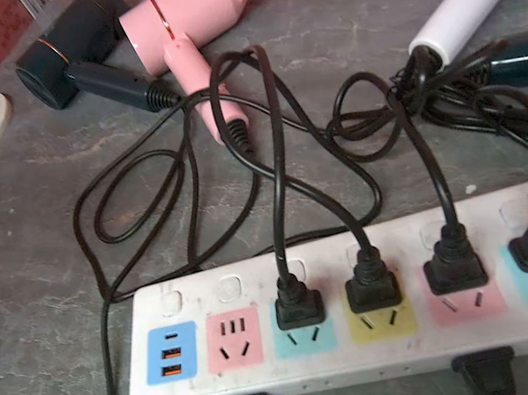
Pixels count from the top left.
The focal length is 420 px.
Q1. Determine the physical width of the black plug @ x=375, y=292.
(A) 52 millimetres
(B) 25 millimetres
A1. B

Q2. Planning a pinch grasp on the free pink socket @ x=233, y=328: how wide is it?
(A) 33 millimetres
(B) 92 millimetres
(C) 20 millimetres
(D) 55 millimetres
A2. A

